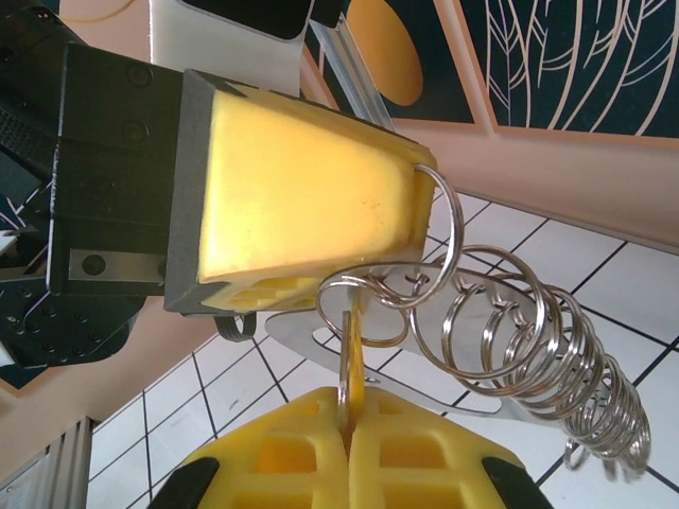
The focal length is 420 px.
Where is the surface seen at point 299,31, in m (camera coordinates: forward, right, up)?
(0.132, -0.012, 0.072)

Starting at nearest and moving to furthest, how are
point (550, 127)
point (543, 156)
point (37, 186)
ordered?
point (37, 186) < point (550, 127) < point (543, 156)

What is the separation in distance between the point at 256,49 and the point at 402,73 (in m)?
0.568

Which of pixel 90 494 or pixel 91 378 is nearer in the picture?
pixel 90 494

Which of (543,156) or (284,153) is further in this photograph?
(543,156)

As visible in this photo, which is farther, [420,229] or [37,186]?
[37,186]

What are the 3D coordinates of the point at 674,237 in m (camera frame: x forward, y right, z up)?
(0.427, 0.345, 0.023)

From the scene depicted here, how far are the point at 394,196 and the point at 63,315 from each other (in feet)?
0.659

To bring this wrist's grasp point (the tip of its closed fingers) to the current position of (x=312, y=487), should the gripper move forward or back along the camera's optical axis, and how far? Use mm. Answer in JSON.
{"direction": "back", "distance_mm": 36}

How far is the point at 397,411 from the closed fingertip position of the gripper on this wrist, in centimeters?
1.8

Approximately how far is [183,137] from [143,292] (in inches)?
2.20

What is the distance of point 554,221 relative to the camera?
0.527 meters

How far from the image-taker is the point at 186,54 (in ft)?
0.400

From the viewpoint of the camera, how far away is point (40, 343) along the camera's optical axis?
20.4 centimetres

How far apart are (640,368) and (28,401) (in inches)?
32.90

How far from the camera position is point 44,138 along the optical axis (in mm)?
166

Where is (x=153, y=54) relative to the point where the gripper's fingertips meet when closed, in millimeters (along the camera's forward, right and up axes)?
(32, -58, 96)

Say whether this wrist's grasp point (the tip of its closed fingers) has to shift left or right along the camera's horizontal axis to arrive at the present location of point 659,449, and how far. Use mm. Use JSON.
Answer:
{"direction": "right", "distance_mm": 232}

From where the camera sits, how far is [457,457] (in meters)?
0.063

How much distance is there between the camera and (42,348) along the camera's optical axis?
0.206 metres

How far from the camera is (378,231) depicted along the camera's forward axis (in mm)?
65

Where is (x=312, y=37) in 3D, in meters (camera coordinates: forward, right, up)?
(0.687, -0.044, 0.365)

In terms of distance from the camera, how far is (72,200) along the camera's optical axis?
11.0 centimetres

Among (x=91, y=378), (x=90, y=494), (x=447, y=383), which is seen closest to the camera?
(x=447, y=383)

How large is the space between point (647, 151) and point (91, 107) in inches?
18.32

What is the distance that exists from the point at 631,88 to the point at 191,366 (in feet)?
2.207

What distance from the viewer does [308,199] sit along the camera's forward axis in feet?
0.224
